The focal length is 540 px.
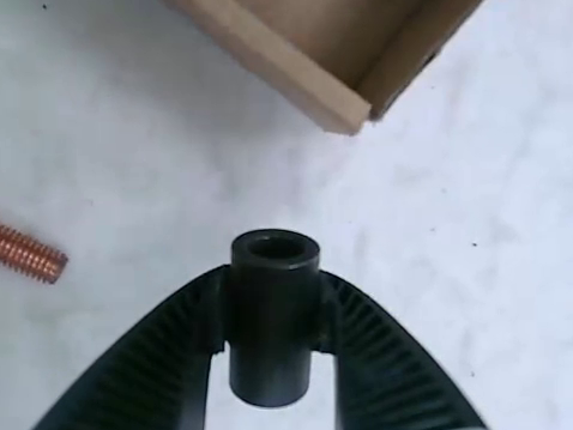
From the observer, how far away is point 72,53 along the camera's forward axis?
143 millimetres

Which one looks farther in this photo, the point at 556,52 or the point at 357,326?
the point at 556,52

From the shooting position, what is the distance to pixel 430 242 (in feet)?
0.504

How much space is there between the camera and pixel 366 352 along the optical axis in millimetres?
99

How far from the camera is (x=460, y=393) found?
0.089 m

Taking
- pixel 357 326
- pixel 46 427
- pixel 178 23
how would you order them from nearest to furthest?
pixel 46 427, pixel 357 326, pixel 178 23

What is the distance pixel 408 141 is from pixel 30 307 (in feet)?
0.372

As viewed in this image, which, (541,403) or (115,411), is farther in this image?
(541,403)

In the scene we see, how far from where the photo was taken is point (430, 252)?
154 millimetres

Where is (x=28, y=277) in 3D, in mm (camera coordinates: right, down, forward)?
(-70, 17, 149)

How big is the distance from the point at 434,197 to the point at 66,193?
0.101m

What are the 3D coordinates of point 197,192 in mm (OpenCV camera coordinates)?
(-24, -6, 148)

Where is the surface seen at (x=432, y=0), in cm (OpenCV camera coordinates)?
(3.7, -5.4, 13.7)

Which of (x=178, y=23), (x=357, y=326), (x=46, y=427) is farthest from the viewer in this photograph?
(x=178, y=23)

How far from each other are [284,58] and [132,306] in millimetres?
86

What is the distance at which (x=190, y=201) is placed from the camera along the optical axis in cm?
14.9

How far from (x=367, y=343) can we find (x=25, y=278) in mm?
99

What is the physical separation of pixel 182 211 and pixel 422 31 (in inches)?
3.00

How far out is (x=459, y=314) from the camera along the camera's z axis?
15.6cm

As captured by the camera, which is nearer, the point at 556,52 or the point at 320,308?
the point at 320,308

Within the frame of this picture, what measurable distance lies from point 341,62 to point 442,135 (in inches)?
1.37

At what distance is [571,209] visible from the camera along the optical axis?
15.4cm

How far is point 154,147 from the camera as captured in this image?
0.481 feet
